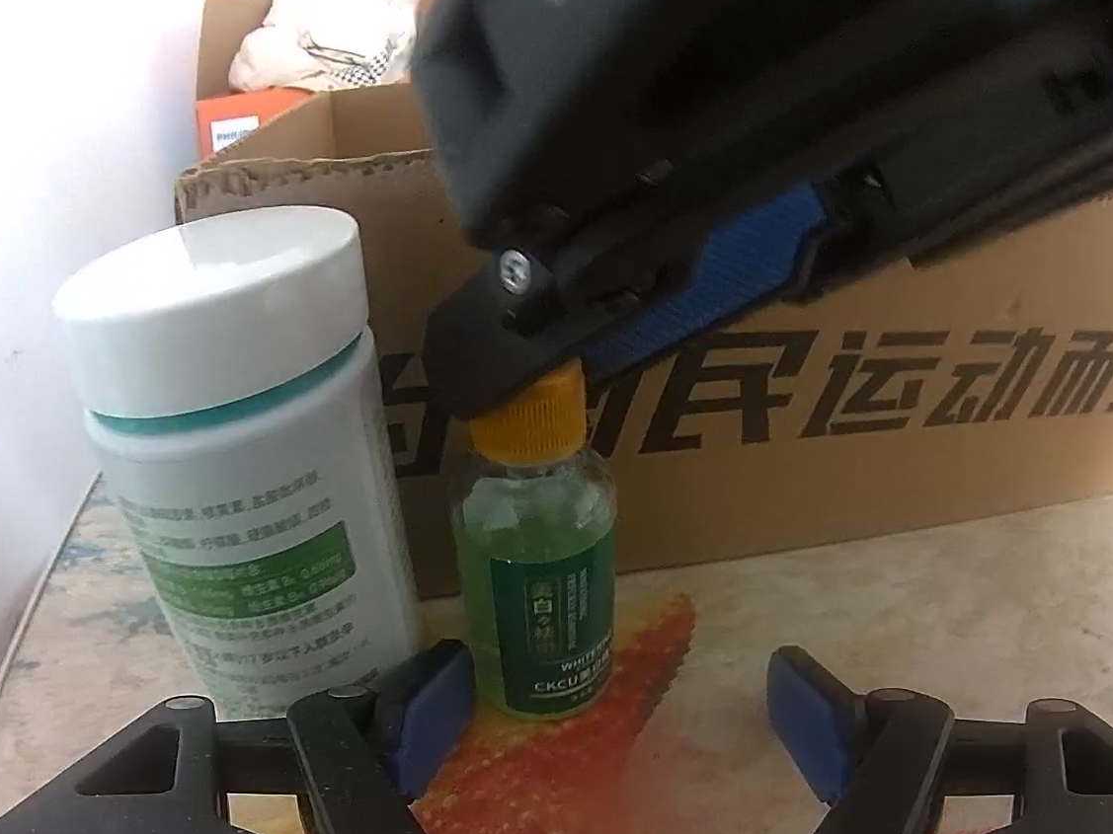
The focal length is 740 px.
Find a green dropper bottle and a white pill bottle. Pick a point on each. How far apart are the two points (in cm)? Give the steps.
Green dropper bottle: at (536, 566), depth ≈ 12.6 cm
White pill bottle: at (243, 467), depth ≈ 9.1 cm
Difference across the image ≈ 4.0 cm
Depth difference = 12.6 - 9.1 = 3.5 cm
Straight-line distance = √(difference across the image² + depth difference²) = √(4.0² + 3.5²) = 5.3 cm
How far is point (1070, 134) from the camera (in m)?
0.073
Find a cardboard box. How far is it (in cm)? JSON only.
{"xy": [914, 388], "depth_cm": 17.9}
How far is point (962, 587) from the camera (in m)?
0.195
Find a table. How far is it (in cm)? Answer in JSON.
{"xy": [1012, 625], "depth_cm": 18.2}
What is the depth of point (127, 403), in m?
0.084
